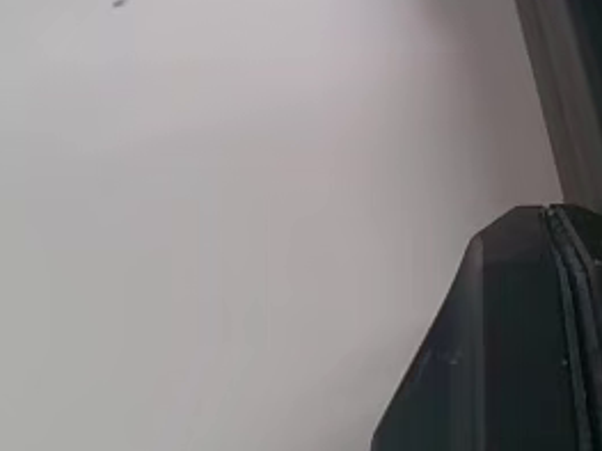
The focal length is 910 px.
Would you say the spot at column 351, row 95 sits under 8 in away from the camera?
yes
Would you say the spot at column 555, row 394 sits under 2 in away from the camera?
no
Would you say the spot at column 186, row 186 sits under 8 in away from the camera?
yes
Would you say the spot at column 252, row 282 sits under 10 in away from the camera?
yes
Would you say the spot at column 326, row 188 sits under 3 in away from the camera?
no
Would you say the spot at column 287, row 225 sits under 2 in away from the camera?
no
